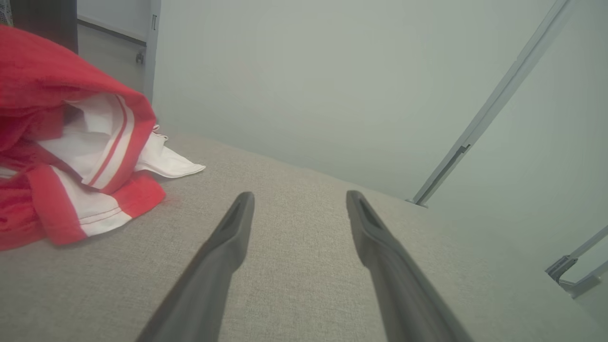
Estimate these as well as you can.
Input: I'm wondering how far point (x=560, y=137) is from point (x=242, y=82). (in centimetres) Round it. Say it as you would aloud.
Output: one hundred seven centimetres
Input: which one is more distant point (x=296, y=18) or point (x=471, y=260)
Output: point (x=296, y=18)
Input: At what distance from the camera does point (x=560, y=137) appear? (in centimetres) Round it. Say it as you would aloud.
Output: seventy-seven centimetres
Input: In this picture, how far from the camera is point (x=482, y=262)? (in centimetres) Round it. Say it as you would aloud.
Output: forty-two centimetres
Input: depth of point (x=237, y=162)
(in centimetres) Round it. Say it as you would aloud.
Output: forty centimetres
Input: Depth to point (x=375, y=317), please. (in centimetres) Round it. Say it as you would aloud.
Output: twenty-four centimetres
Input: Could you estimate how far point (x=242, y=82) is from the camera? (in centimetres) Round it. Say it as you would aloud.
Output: sixty-three centimetres
